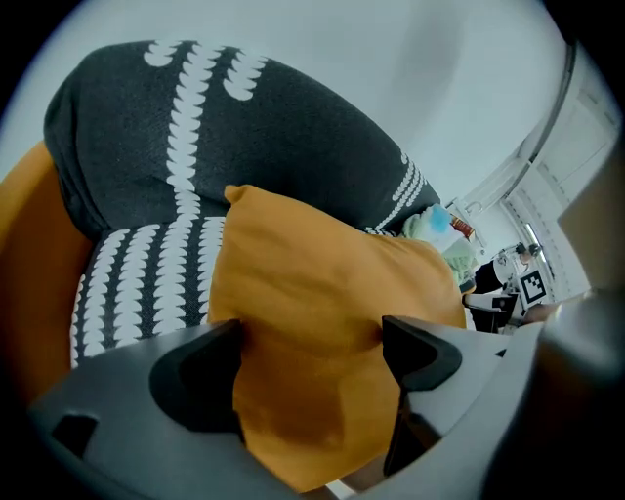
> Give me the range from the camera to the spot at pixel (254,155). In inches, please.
Relative to the camera, the spot at pixel (254,155) sits at a depth of 8.3 in.
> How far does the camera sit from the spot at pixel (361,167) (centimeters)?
The camera is separated from the spot at pixel (361,167) by 32.8 cm.
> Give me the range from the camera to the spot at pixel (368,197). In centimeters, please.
Relative to the camera, the spot at pixel (368,197) sits at a depth of 42.0 cm.
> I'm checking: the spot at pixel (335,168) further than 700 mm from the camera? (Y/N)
N
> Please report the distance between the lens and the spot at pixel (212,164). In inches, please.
From where the picture was taken, the spot at pixel (212,164) is about 7.3 in away.
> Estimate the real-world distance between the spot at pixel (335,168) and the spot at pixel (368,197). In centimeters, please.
The spot at pixel (368,197) lies at a distance from the spot at pixel (335,168) of about 17.2 cm.
